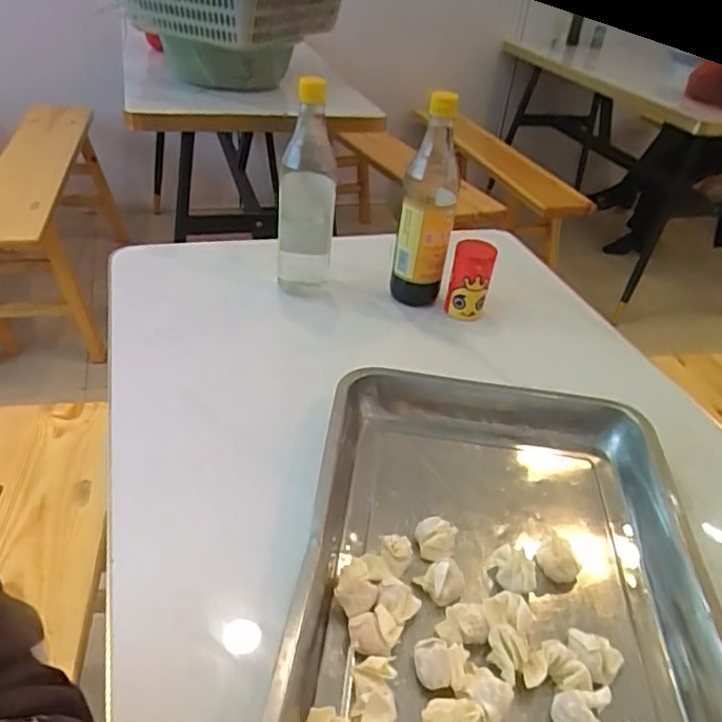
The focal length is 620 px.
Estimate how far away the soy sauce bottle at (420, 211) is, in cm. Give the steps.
Opposite edges: (445, 90), (413, 306)
True size ≈ 24.2 cm
Size in pixels = sqrt((445 - 413)^2 + (306 - 90)^2) = 218 px
Depth = focal length * true size / size in pixels = 620 * 24.2 / 218 = 68.8 cm
